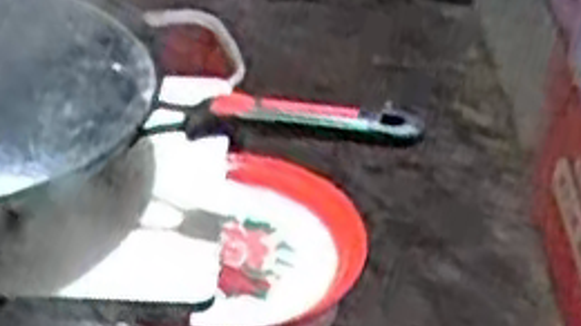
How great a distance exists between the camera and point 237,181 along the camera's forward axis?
1601 millimetres

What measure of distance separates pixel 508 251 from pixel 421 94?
61.1cm

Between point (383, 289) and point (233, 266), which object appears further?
point (383, 289)

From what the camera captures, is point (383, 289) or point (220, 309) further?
point (383, 289)

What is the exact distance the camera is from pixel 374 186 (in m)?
2.163

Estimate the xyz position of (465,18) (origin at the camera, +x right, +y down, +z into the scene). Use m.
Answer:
(0.344, -0.283, 2.546)

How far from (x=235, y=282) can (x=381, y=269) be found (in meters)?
0.534

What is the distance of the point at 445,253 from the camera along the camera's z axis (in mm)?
2067

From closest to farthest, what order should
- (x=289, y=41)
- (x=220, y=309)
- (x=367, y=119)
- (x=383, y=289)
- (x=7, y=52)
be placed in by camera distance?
1. (x=367, y=119)
2. (x=7, y=52)
3. (x=220, y=309)
4. (x=383, y=289)
5. (x=289, y=41)

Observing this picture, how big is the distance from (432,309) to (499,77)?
1.797 ft

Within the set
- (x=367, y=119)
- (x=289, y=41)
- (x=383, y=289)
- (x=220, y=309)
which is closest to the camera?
(x=367, y=119)

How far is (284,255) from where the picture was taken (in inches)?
61.99

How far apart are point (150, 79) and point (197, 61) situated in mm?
1250

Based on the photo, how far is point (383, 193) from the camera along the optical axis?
2172mm

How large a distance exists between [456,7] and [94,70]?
1.747m

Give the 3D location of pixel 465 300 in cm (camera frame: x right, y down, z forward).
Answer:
(26.8, 21.0, 199.3)

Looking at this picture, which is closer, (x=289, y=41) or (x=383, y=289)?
(x=383, y=289)

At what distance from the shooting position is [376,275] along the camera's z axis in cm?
201.1

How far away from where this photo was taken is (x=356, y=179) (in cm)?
216.4

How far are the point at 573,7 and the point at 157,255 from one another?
4.427 ft

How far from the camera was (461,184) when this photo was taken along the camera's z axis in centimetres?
221.9

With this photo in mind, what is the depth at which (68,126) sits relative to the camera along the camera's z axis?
2.898 ft

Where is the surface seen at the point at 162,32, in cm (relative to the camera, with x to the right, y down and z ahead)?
(-21.6, -22.0, 216.9)
